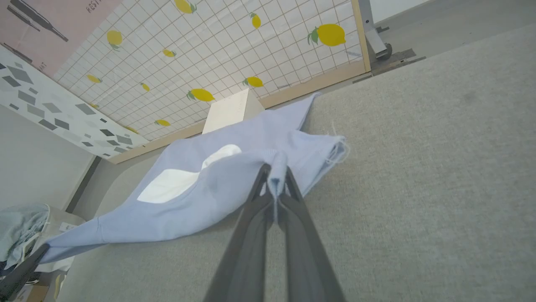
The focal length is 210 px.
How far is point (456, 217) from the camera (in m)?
0.156
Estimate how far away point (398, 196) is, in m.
0.183
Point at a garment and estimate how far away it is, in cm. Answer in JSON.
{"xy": [140, 221], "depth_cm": 30.9}
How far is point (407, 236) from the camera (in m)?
0.164
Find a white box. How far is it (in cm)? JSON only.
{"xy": [239, 107], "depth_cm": 78.3}
